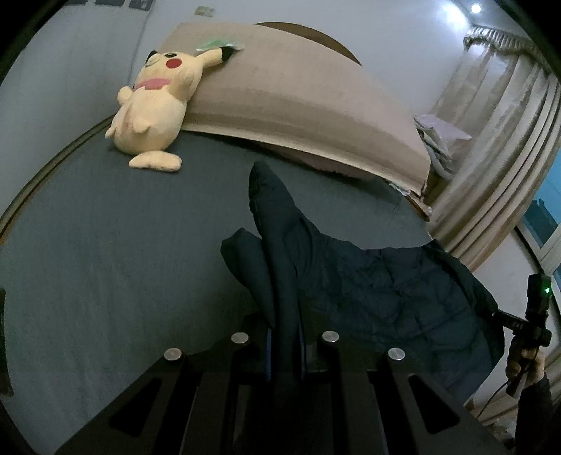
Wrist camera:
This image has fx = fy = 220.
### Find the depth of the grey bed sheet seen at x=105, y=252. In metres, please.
0.229 m.

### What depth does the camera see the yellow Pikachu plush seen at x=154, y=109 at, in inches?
12.5 in.

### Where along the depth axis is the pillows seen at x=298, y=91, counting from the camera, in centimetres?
50.2 cm.

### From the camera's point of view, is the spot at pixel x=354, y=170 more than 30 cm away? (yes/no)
Yes.

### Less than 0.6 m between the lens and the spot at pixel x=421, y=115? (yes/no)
No.

